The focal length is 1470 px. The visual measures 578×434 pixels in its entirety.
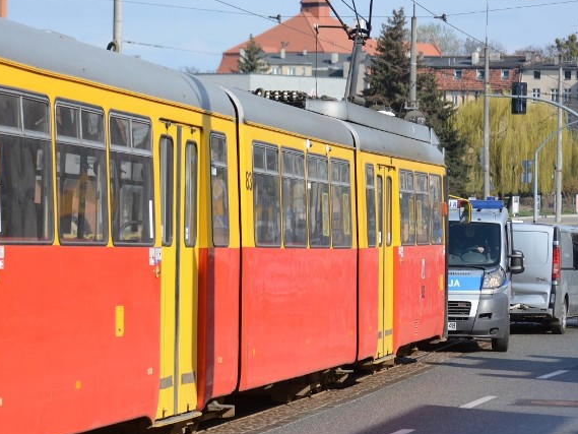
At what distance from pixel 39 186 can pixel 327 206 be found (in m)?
6.78

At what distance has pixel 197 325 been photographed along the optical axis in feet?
39.8

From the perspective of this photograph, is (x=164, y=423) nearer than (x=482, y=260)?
Yes

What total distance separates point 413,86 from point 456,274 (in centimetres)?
1455

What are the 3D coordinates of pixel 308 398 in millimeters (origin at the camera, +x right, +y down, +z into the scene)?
(218, 2050, 16483)

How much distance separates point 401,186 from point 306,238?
4.57m

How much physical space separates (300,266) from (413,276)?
5.16 m

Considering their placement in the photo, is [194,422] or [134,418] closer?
[134,418]

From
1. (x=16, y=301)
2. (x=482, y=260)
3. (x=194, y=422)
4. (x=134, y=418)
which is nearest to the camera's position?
(x=16, y=301)

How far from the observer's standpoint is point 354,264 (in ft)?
55.4

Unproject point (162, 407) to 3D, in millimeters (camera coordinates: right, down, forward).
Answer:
(-989, 1479, 11390)

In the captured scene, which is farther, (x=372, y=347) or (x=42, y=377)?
(x=372, y=347)

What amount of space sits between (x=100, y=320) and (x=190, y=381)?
186 centimetres

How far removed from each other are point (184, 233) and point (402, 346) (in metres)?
8.42

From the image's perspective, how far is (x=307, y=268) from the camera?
15102mm

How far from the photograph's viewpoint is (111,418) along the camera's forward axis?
10.4 m

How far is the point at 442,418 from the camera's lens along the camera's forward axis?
14.4 m

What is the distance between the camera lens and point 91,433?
1139cm

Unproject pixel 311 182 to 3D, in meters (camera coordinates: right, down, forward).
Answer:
(0.23, -0.36, 15.30)

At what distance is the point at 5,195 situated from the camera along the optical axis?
8.95m

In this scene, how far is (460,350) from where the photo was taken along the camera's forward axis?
23.6m

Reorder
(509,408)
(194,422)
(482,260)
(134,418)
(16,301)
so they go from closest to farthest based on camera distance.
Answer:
(16,301) < (134,418) < (194,422) < (509,408) < (482,260)

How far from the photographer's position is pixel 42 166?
9.45 meters
